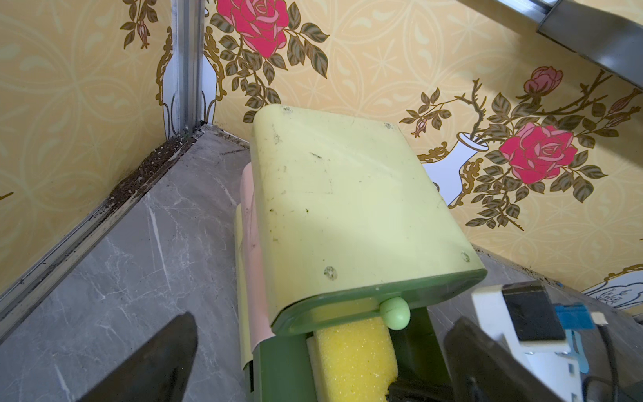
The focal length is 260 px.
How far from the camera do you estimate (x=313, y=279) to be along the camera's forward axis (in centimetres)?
17.8

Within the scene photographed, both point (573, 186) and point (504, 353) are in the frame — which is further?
point (573, 186)

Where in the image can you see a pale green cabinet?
[345, 207]

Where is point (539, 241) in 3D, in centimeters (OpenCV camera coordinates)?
(49.3, 8.4, 61.2)

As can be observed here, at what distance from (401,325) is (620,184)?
57.1 centimetres

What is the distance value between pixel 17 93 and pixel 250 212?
0.249 meters

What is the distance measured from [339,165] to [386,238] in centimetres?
7.7

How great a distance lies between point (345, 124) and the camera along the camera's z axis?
0.974 feet

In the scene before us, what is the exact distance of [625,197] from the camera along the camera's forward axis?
505 mm

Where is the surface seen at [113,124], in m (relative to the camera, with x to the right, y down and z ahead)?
(-0.311, -0.108, 0.378)

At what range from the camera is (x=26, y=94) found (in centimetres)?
25.1

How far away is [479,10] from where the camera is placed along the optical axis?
0.362 m

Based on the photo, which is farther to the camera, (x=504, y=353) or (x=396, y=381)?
(x=396, y=381)

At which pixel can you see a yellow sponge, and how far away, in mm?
(353,361), 256 mm

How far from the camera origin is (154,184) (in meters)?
0.429

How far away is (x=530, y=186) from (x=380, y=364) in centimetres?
47.8

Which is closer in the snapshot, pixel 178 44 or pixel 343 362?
pixel 343 362

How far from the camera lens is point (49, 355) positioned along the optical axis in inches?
10.78

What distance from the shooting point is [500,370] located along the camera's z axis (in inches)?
2.87
